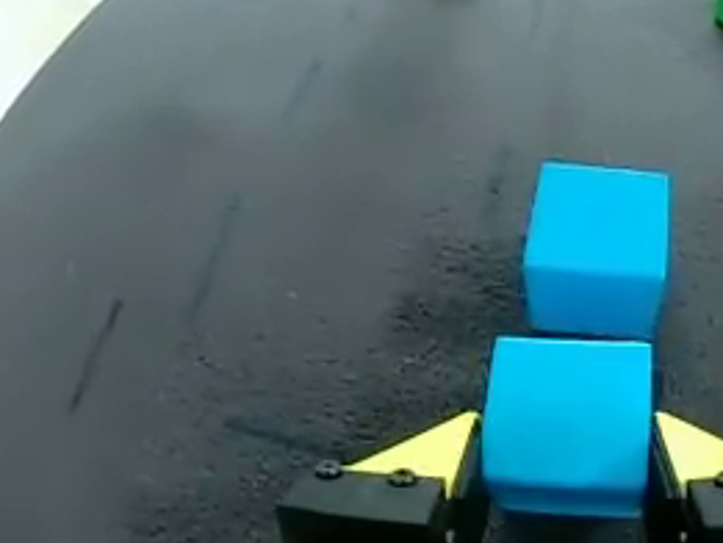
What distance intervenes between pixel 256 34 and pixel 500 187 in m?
0.154

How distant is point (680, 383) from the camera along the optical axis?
12.2 centimetres

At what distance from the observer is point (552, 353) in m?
0.102

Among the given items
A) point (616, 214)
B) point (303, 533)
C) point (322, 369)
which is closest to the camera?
point (303, 533)

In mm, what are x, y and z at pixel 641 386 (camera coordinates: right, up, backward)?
(48, -22, -94)

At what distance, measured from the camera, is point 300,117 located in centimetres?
21.3

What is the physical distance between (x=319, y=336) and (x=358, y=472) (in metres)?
0.072

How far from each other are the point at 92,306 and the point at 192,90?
107mm

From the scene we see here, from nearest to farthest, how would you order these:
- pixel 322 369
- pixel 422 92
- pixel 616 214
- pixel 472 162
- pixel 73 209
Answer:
pixel 616 214
pixel 322 369
pixel 472 162
pixel 422 92
pixel 73 209

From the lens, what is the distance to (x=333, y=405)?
0.148m

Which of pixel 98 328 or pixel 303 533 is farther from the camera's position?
pixel 98 328

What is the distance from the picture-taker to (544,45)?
0.201 metres

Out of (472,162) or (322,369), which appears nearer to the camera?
(322,369)

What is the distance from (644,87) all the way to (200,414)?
17.7 cm

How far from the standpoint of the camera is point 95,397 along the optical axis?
171 mm

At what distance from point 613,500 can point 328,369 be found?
82mm

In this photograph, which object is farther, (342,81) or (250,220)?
(342,81)

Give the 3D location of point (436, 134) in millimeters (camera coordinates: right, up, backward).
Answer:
(24, 45, -189)

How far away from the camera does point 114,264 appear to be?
199mm

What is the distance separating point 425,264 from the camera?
16.2 cm

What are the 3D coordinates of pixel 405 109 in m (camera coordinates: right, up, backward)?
(0.014, 0.056, -0.200)

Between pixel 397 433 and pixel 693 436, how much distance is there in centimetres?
7.1

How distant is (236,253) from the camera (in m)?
0.185
